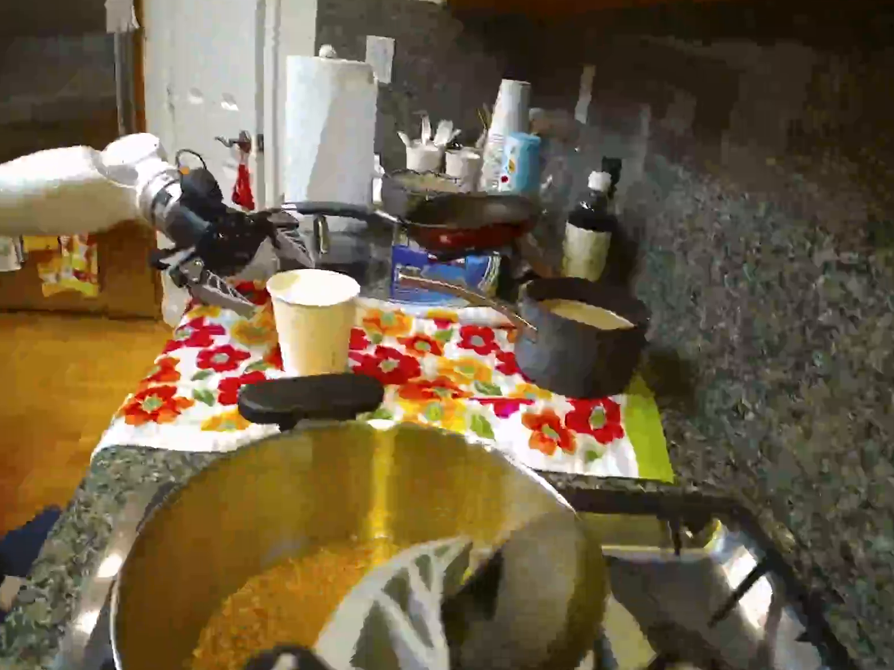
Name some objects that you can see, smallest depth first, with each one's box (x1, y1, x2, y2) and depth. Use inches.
- white paper cup: [266, 269, 359, 376], 19.5 in
- dark gray saucepan: [398, 269, 650, 398], 23.6 in
- floral kitchen towel: [98, 282, 673, 481], 25.5 in
- black frying pan: [276, 193, 537, 257], 28.8 in
- blue box: [389, 239, 501, 308], 28.8 in
- dark glass bottle: [562, 171, 617, 281], 31.2 in
- paper towel roll: [283, 47, 377, 205], 33.1 in
- blue cup: [497, 132, 541, 195], 39.8 in
- white paper cup: [406, 143, 444, 172], 52.1 in
- white paper cup: [445, 148, 482, 192], 52.3 in

